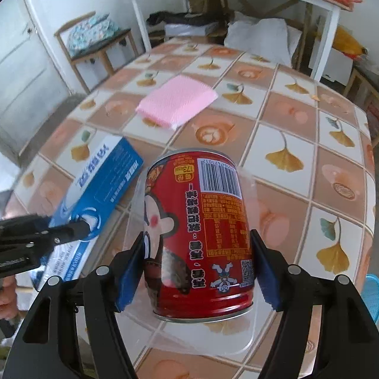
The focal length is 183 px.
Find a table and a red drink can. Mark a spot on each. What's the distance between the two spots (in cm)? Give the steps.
Table: pixel (288, 118), depth ≈ 24.8 cm
Red drink can: pixel (199, 231), depth ≈ 7.9 cm
Difference across the image ≈ 19.4 cm
Depth difference = 24.8 − 7.9 = 16.9 cm
Straight-line distance = √(difference across the image² + depth difference²) = √(19.4² + 16.9²) = 25.7 cm
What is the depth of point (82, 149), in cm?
25.6
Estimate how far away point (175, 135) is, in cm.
24.7
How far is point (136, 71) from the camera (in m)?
0.361
